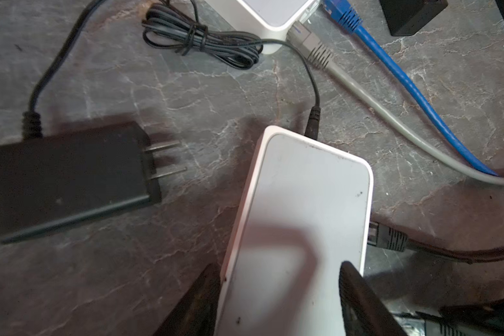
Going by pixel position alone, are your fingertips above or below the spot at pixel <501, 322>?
In the image, the fingertips are above the spot at pixel <501, 322>.
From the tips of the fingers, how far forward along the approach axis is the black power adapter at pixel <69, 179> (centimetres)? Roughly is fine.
Roughly 1 cm ahead of the tips.
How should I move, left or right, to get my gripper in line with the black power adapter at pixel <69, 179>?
Left, I think.
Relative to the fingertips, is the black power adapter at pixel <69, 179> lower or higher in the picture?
The black power adapter at pixel <69, 179> is higher in the picture.
